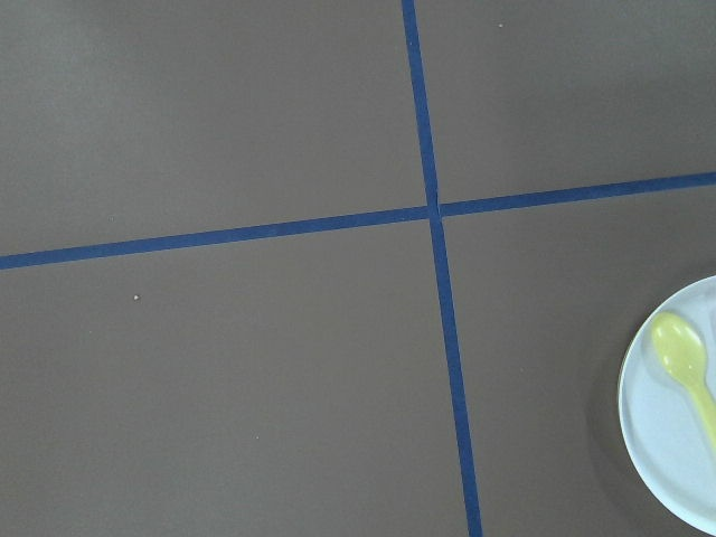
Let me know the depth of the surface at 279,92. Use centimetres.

40.3 centimetres

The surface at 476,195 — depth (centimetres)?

39.5 centimetres

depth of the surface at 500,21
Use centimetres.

40.3 centimetres

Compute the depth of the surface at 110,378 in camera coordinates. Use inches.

15.4 inches

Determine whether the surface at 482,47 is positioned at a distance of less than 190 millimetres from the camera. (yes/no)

no

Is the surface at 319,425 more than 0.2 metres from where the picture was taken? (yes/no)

yes

